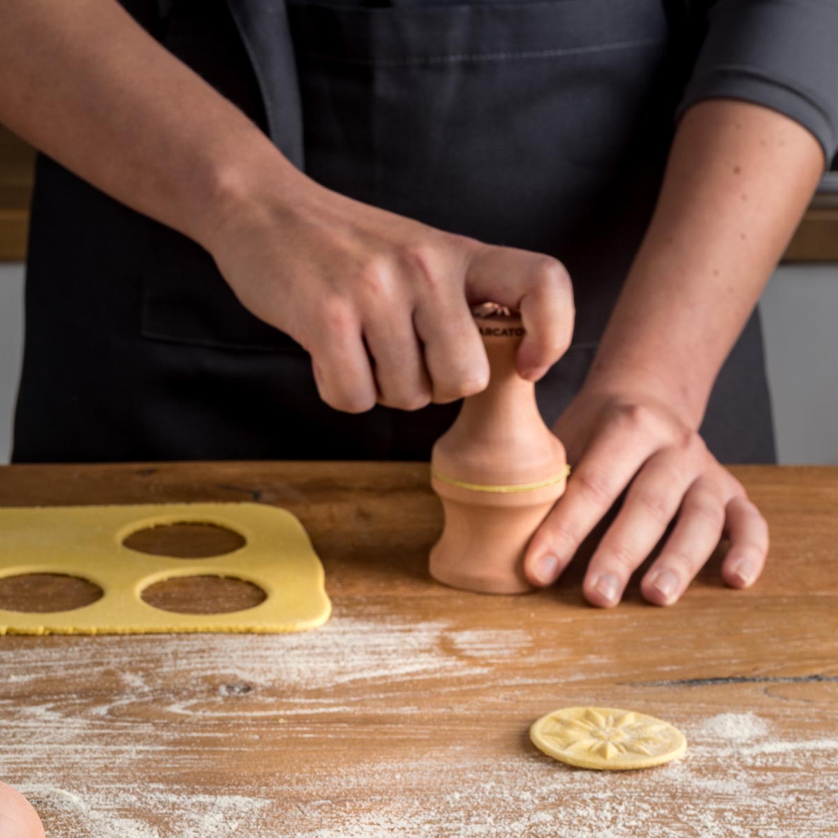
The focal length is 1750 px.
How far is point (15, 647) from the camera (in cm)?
71.4
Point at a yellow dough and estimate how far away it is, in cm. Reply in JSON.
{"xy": [607, 737], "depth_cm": 64.8}
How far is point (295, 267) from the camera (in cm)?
76.8
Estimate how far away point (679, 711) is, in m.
0.67
